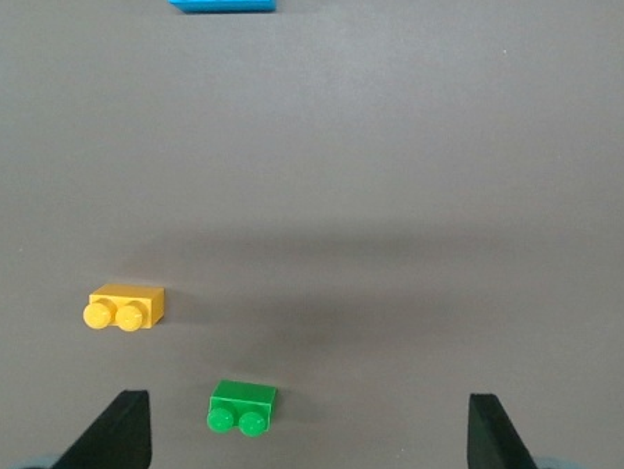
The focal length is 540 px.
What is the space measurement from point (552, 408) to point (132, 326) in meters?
0.449

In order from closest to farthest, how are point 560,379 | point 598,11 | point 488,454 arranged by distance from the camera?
point 488,454 < point 598,11 < point 560,379

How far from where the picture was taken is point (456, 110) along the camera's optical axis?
526mm

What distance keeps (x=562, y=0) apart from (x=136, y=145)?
0.449 m

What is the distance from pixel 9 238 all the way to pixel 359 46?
41.7cm

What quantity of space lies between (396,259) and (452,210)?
0.250 feet

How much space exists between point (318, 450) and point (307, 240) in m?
0.237

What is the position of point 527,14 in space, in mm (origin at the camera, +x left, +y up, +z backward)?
(-212, 215, -502)

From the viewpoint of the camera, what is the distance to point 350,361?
586 mm

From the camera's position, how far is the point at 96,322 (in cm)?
54.2

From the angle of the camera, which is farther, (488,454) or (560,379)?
(560,379)

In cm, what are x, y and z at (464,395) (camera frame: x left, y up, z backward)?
(-16.6, -17.4, -58.4)

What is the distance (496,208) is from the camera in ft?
1.778

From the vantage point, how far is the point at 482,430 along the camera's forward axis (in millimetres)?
133

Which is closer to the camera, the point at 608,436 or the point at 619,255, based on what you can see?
the point at 619,255

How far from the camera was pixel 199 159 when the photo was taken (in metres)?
0.555

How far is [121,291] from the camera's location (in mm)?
567

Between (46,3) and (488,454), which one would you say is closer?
(488,454)

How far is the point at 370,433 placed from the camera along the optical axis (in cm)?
60.1

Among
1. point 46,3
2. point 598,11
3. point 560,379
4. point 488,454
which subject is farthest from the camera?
point 560,379

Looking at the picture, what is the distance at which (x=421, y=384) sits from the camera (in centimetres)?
58.6

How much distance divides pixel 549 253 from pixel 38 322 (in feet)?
1.802

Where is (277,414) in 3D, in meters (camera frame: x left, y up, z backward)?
(0.037, -0.195, -0.605)
